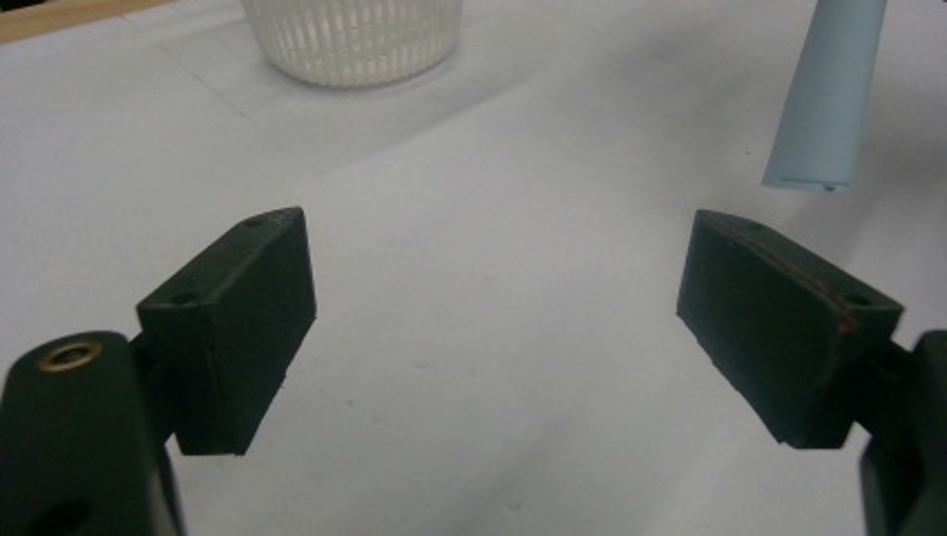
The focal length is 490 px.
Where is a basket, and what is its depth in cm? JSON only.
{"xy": [347, 43], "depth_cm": 25.8}
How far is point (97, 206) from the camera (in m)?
0.212
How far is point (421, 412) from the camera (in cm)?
16.2
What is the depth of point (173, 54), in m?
0.296
